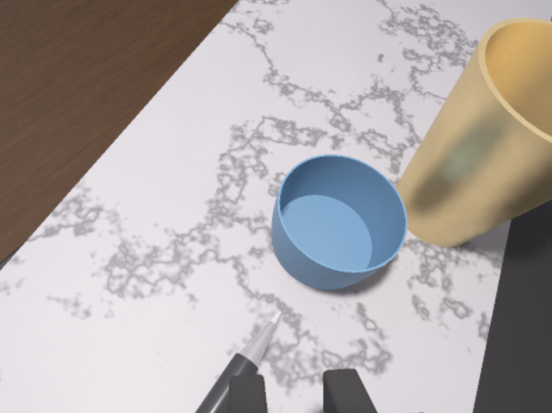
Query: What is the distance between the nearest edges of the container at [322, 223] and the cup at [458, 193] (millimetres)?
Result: 16 millimeters
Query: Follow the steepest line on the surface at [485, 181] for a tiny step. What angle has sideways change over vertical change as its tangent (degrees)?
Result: 6°
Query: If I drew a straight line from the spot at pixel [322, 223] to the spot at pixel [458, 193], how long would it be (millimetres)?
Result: 76 millimeters
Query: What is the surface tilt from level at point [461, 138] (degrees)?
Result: 84°
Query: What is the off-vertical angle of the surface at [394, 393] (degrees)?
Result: 90°
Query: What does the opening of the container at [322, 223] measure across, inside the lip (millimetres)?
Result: 66 millimeters
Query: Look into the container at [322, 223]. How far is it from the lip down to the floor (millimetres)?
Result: 36 millimeters
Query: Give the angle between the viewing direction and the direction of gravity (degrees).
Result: 31°
